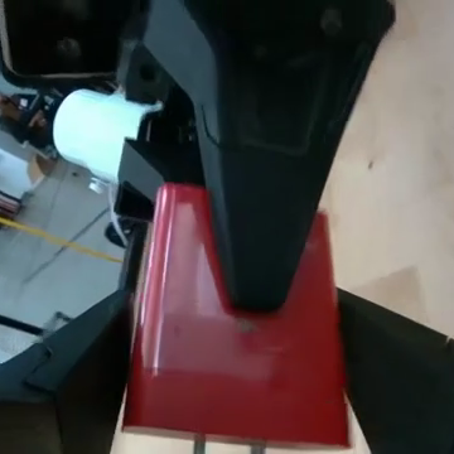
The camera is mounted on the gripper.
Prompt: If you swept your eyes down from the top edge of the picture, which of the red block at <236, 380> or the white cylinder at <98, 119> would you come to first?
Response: The white cylinder

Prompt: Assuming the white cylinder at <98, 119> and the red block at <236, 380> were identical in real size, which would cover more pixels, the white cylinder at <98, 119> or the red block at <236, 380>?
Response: The red block

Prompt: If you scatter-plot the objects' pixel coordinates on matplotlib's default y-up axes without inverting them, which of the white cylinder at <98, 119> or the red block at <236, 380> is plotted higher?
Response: The red block

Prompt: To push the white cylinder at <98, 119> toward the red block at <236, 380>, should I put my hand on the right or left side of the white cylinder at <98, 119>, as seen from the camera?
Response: Left

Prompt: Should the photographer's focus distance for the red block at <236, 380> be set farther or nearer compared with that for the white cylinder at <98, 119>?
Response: Nearer

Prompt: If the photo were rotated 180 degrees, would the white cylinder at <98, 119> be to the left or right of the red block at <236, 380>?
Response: Right

